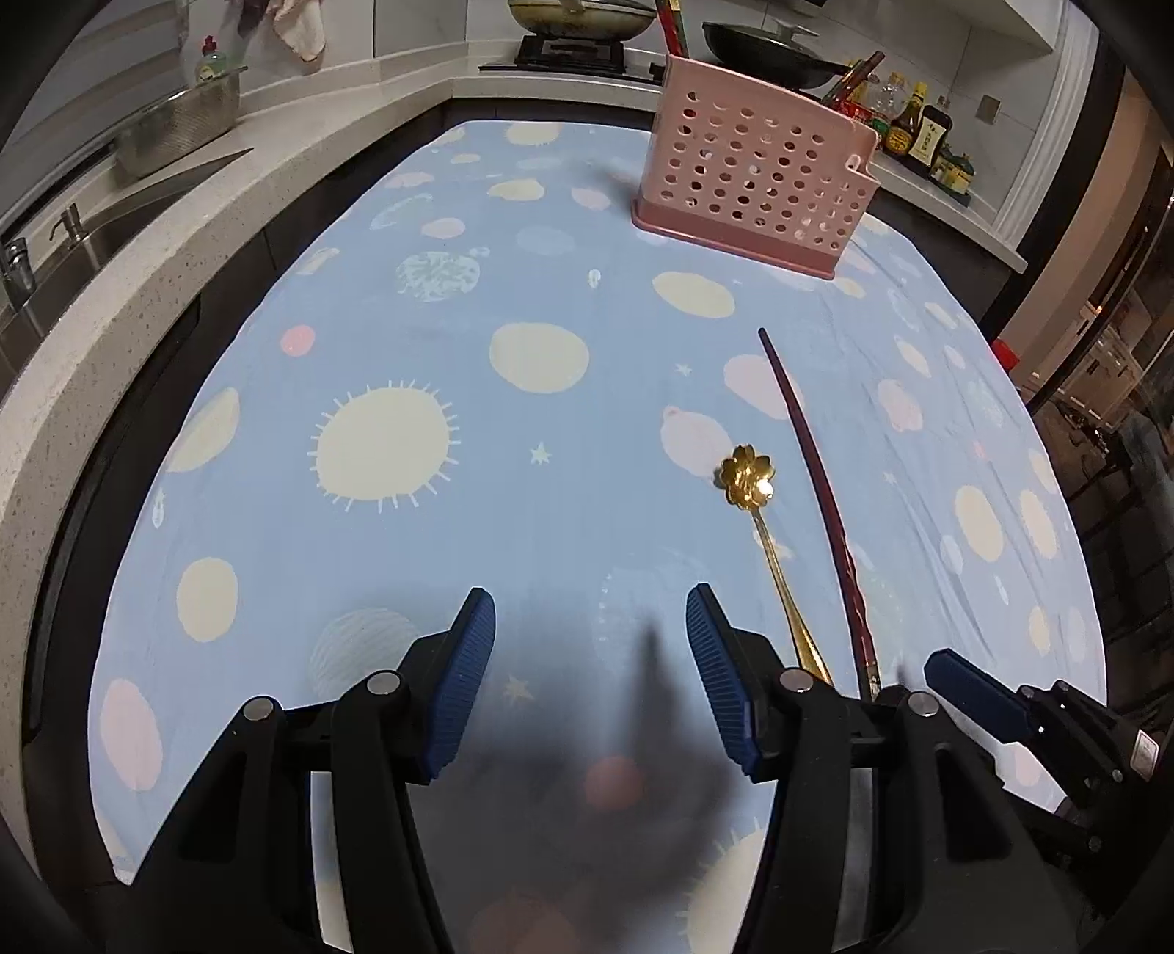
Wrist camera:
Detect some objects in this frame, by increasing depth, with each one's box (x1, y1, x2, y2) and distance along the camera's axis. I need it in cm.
- gold flower spoon: [717, 445, 834, 685]; 18.2 cm
- pink plastic basket: [632, 57, 878, 278]; 25.6 cm

